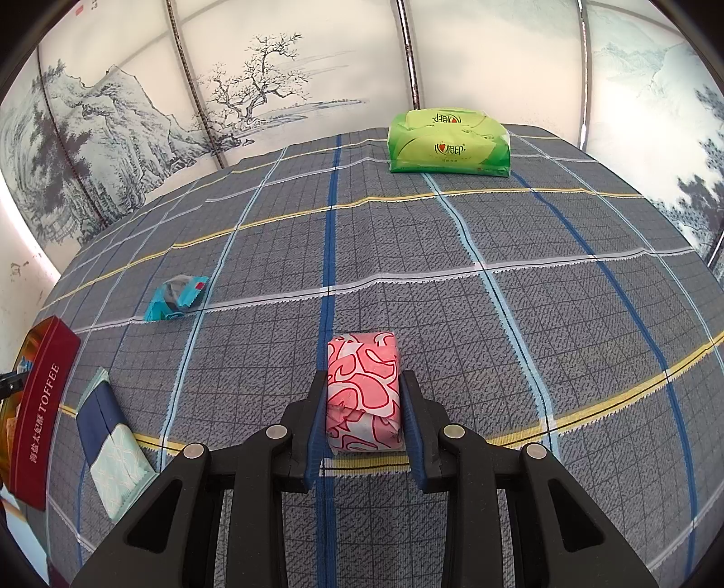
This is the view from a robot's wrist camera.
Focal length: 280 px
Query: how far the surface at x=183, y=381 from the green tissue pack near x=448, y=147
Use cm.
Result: It comes to 30.9 centimetres.
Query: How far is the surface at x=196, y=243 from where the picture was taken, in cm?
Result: The camera is 26.8 centimetres from the surface at x=196, y=243.
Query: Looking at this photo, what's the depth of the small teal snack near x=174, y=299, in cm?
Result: About 17.5 centimetres.
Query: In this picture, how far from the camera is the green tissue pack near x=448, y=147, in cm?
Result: About 24.2 centimetres.
